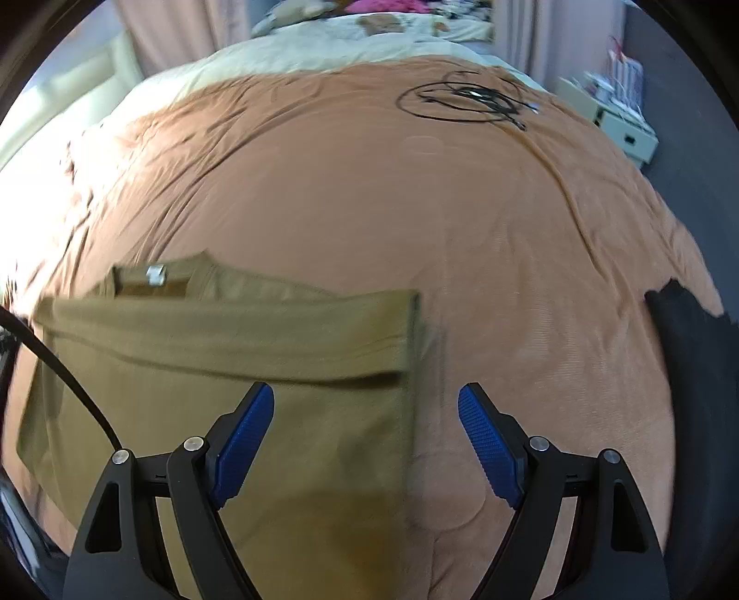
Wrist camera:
Work out how far the surface at x=119, y=384 is from the camera's viewpoint. A rough figure will do. Answer in a sentence.
Answer: Looking through the camera, the surface at x=119, y=384 is about 198 mm away.
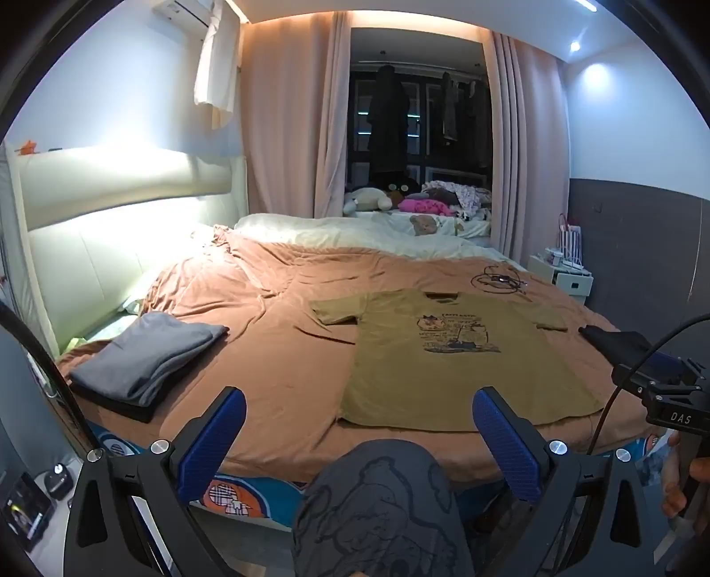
Work out how far the surface at x=402, y=192 is from the camera's viewpoint. A rough figure will do. Answer in a sentence.
Answer: Looking through the camera, the surface at x=402, y=192 is about 2226 mm away.
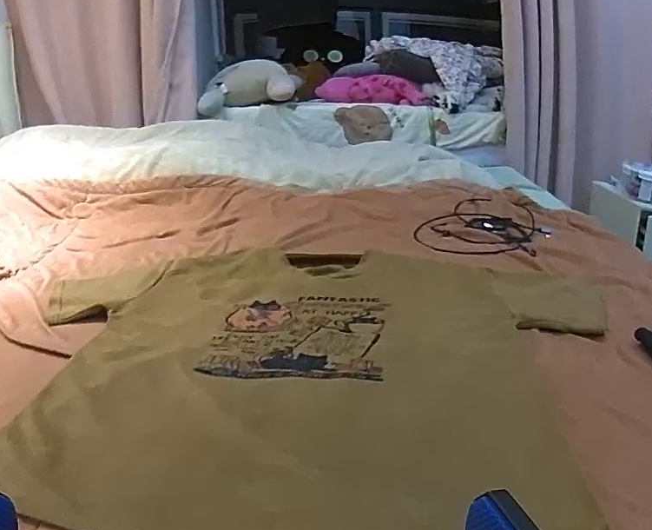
Work out how far the surface at x=154, y=12 is from the camera's viewpoint. A rough figure will do. Answer in a sentence.
Answer: Looking through the camera, the surface at x=154, y=12 is about 1634 mm away.
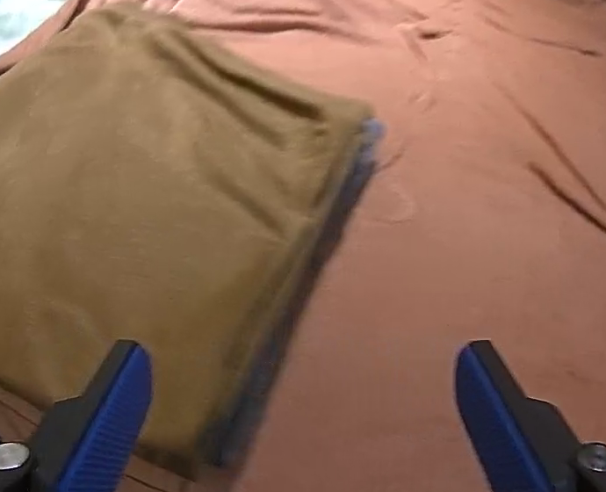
Work out how far the surface at x=269, y=14 is from the camera's viewpoint. A rough figure will do. Answer in a sentence.
Answer: Looking through the camera, the surface at x=269, y=14 is about 583 mm away.
